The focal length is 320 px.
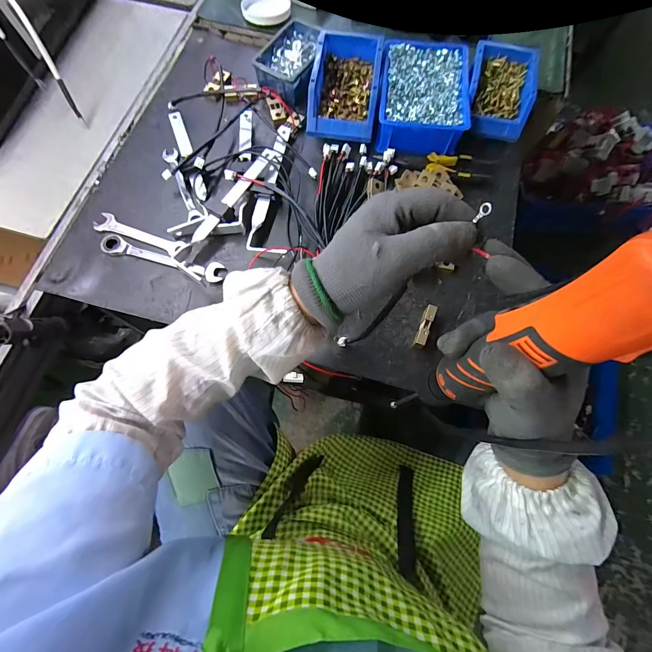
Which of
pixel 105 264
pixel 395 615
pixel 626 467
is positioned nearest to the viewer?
pixel 395 615

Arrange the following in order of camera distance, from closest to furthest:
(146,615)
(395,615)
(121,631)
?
(121,631), (146,615), (395,615)

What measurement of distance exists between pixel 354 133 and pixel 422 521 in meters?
0.649

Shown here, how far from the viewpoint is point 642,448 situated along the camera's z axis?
44.23 inches

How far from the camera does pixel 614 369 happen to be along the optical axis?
3.417 ft

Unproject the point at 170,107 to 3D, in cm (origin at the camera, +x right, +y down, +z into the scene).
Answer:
(-28.2, -39.6, 58.2)

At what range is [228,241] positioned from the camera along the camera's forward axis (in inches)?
20.77

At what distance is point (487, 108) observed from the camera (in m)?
0.550

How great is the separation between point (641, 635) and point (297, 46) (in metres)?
1.863

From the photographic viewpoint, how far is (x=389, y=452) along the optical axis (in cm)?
61.8

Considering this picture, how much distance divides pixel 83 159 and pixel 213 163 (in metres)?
0.253

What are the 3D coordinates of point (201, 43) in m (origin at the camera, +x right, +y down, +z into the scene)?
(-0.254, -0.579, 0.659)

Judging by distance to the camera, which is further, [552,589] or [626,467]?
[626,467]

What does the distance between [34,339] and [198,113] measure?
46.9 centimetres

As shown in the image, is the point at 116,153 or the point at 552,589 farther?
the point at 116,153

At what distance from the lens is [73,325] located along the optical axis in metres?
0.525

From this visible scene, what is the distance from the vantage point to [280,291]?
236 millimetres

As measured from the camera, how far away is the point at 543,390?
0.187 meters

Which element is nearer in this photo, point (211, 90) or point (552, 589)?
point (552, 589)

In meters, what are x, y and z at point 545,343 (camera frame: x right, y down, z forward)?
(0.122, 0.010, 0.179)

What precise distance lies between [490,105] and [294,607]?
721mm

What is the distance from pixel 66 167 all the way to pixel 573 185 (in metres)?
1.492

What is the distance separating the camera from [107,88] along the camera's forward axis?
2.046ft
